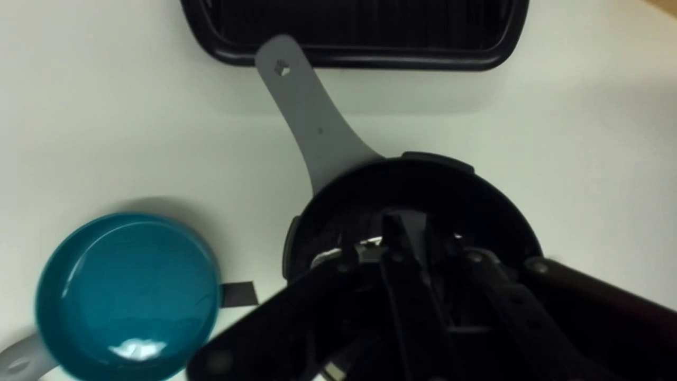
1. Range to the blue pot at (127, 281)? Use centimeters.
27.5cm.
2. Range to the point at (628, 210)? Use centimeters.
32.1cm.
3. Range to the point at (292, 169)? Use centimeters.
29.2cm.
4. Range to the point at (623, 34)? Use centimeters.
32.7cm.
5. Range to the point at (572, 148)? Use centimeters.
31.7cm.
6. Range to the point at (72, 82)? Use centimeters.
27.6cm.
